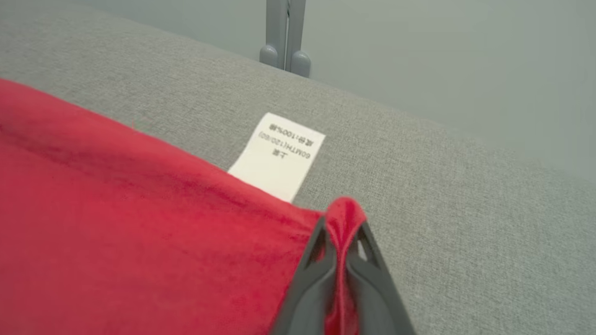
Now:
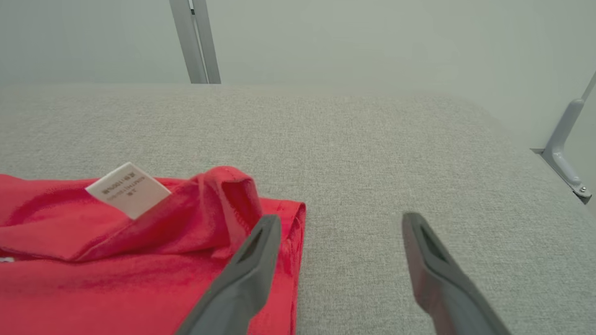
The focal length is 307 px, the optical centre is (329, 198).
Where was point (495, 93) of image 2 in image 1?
out of view
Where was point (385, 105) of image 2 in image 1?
[516, 209]
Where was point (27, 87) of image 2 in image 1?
[43, 8]
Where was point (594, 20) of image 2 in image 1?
out of view
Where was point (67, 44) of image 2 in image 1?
out of view
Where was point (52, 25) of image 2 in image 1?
out of view
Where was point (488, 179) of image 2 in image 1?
out of view
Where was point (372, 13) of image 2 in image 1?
[523, 23]
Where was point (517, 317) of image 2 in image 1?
out of view
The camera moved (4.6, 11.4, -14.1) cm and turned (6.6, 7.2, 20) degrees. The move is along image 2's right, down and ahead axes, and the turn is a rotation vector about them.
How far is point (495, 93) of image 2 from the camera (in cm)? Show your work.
Match in image 1: out of view, so can't triangulate
Estimated depth: about 80.6 cm
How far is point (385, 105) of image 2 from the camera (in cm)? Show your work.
Match in image 1: (516, 209)
Lens distortion: small
With the camera's turn undone = (516, 209) rotated by (-6.6, -7.2, -20) degrees = (466, 188)
Shift in y = 188 - 105 = 83 px
Pixels from centre = 188 - 198 = -10 px
Depth = (focal length * move down - pixels from centre * move ahead) / shift = (307 * 11.4 - (-10) * (-14.1)) / 83 = (3499.8 - 141) / 83 = 3358.8 / 83 = 40.5 cm
